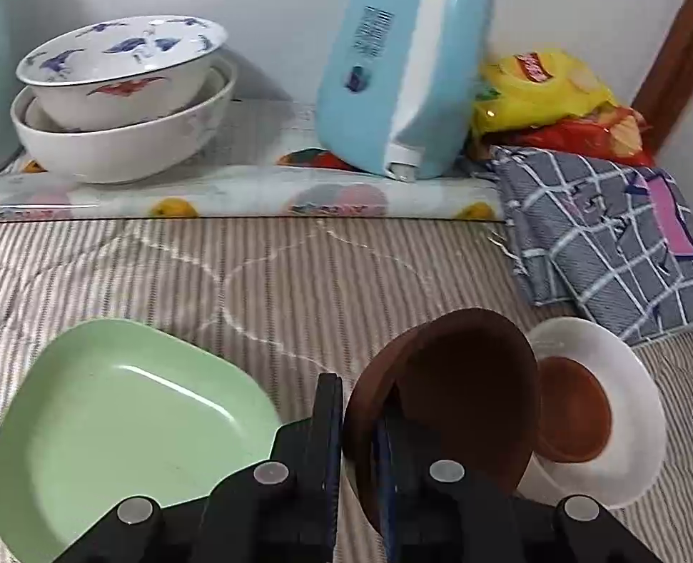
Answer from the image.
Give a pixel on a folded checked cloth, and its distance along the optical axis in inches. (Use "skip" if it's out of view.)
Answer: <610, 236>, 13.5 inches
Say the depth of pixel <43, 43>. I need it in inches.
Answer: 12.9 inches.
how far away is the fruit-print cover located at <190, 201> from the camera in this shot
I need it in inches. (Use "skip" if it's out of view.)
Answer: 12.0 inches.
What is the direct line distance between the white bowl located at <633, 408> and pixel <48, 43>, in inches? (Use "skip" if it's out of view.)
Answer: 21.5 inches.
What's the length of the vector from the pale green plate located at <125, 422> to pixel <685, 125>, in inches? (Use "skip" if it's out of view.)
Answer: 29.2 inches.
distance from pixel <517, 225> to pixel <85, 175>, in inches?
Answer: 13.3 inches.
